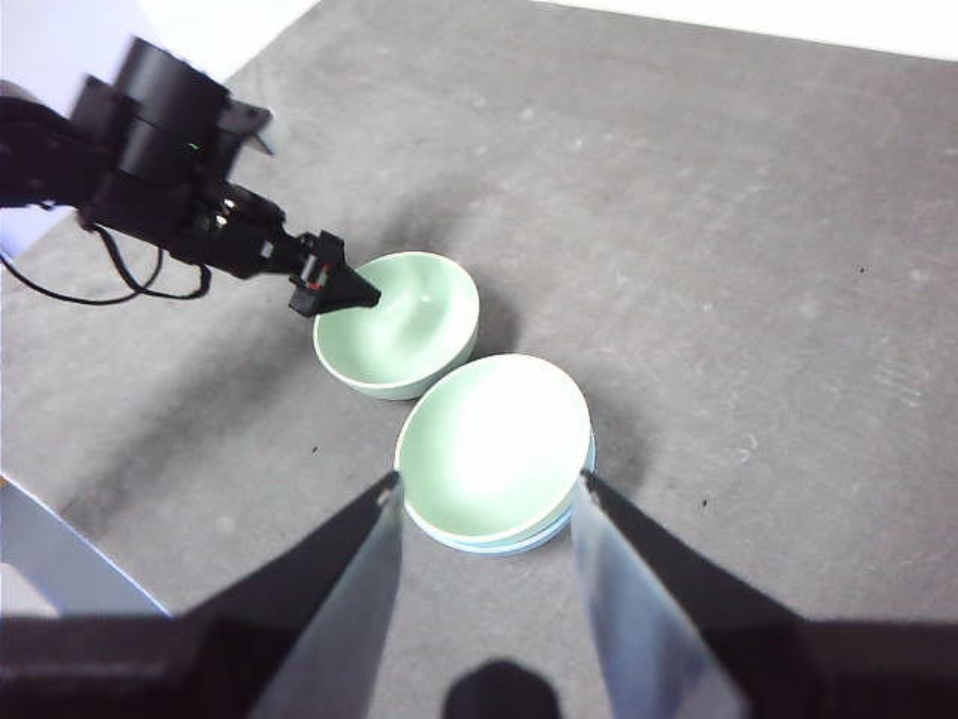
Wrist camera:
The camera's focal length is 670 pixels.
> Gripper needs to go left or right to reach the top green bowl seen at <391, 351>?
Pretty sure it's left.
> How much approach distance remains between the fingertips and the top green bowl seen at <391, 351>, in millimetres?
Approx. 421 millimeters.
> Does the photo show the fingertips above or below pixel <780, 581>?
The fingertips appear above pixel <780, 581> in the photo.
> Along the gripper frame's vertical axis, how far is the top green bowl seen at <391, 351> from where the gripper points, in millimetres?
Shift 130 millimeters down.
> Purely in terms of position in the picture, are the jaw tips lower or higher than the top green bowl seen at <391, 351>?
In the picture, the jaw tips appear lower than the top green bowl seen at <391, 351>.
